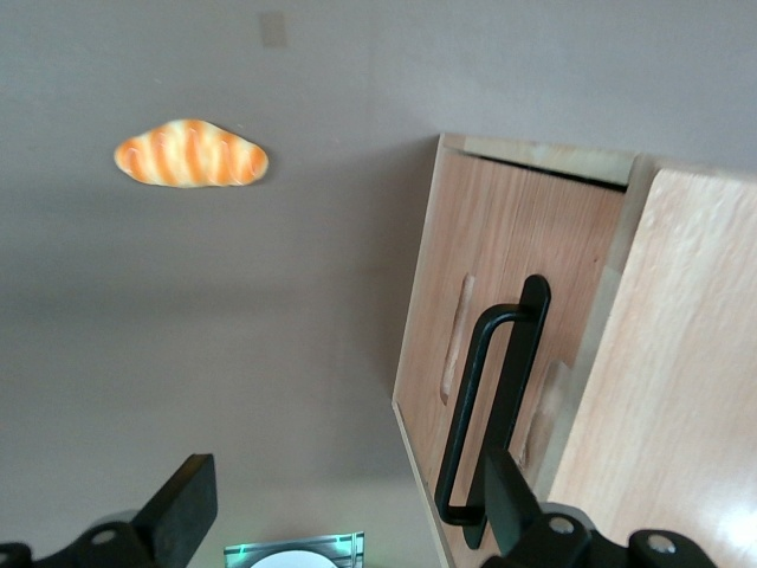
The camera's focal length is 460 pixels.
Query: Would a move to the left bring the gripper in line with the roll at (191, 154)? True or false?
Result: True.
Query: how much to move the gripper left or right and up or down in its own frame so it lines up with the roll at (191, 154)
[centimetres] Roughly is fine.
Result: Left by 16 cm; up by 13 cm.
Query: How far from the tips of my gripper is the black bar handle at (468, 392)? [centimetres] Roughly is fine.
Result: 15 cm.
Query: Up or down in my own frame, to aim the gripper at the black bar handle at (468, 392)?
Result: Down.
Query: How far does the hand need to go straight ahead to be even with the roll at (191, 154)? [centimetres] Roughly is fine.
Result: 29 cm.
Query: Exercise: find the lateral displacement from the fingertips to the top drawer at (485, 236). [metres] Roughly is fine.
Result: Right by 0.09 m.
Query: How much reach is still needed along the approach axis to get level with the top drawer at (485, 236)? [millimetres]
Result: 209 mm.
